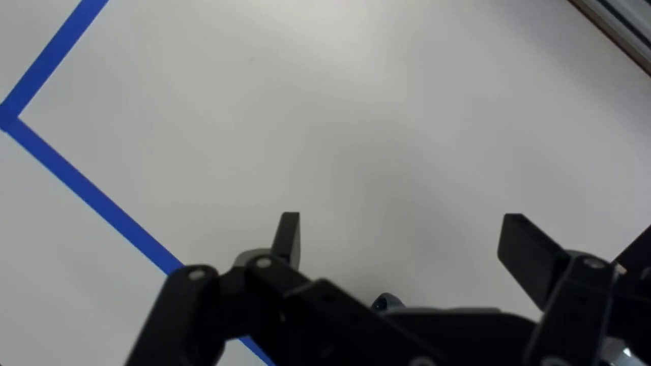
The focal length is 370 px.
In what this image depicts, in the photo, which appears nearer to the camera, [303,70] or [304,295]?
[304,295]

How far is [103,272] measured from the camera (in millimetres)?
449

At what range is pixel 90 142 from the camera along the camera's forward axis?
43.4 cm

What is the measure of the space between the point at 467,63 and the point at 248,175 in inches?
10.54

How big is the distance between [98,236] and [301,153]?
26.3cm

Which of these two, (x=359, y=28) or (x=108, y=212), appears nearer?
(x=359, y=28)

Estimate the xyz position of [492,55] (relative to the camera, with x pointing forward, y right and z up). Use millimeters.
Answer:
(394, 174, 136)

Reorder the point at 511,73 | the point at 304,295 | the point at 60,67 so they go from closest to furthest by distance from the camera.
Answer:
the point at 304,295 → the point at 511,73 → the point at 60,67

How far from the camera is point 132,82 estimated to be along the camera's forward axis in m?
0.42

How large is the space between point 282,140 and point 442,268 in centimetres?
23.1

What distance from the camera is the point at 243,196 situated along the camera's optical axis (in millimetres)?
428

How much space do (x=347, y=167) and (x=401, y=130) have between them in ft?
0.23

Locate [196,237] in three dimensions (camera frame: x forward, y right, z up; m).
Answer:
(0.436, -0.154, -0.062)

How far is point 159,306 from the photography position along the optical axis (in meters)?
0.10

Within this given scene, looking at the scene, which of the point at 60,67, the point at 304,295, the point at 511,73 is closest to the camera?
the point at 304,295

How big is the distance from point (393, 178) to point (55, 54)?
0.41 m

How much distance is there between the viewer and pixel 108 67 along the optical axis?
0.42 metres

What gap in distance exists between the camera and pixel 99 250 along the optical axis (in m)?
0.45

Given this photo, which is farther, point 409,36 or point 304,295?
point 409,36

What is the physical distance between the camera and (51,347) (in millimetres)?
464

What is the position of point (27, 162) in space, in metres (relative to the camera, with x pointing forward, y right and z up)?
(0.443, -0.356, 0.026)

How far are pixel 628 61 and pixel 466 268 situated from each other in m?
0.27

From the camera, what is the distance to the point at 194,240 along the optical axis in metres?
0.44
